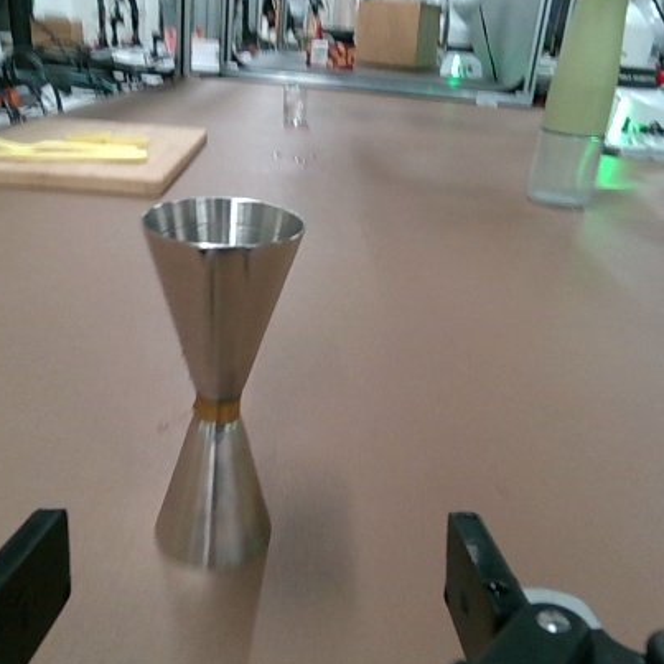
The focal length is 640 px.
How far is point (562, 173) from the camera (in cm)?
71.9
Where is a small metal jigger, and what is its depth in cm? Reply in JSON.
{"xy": [223, 251], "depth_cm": 17.7}
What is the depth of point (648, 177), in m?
0.966
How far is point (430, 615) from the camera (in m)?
0.203
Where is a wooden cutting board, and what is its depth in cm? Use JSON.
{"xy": [172, 144], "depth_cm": 81.0}
